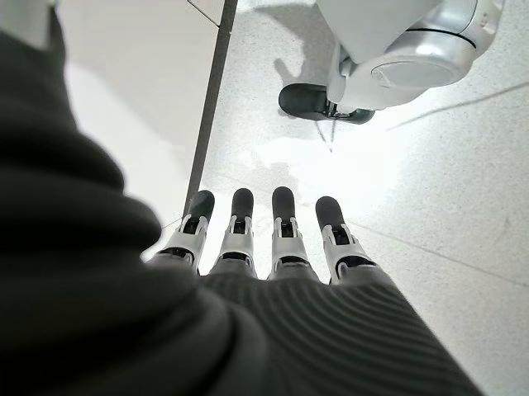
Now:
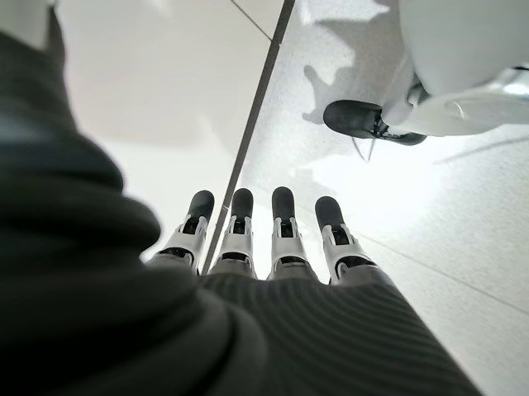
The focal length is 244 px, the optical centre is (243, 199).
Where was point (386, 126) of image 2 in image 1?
[334, 105]
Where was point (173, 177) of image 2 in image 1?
[131, 171]
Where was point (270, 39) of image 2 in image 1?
[217, 25]
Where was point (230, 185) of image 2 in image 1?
[193, 177]
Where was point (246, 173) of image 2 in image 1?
[210, 164]
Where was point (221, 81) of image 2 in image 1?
[171, 69]
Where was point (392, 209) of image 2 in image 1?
[349, 185]
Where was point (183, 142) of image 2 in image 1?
[137, 133]
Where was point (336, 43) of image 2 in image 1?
[284, 28]
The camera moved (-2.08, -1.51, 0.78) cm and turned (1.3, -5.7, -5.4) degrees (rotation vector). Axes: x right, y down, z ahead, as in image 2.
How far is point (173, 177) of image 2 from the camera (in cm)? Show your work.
Same point in image 1: (131, 171)
Lens distortion: small
Without the rotation = (131, 171) rotated by (-1.3, 5.7, 5.4) degrees = (162, 169)
Disparity in x = 162 − 173 = -11 px
Pixels from centre = 162 − 243 = -81 px
Depth = (focal length × move right − pixels from centre × move ahead) / disparity = (244 × (-2.08) − (-81) × 0.78) / (-11) = (-507.52 − (-63.18)) / (-11) = -444.34 / (-11) = 40.4 cm
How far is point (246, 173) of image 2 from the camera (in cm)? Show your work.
Same point in image 1: (210, 164)
Lens distortion: small
Without the rotation = (210, 164) rotated by (-1.3, 5.7, 5.4) degrees = (238, 168)
Disparity in x = 238 − 246 = -8 px, too small to triangulate
Estimated depth ≈ 61.5 cm
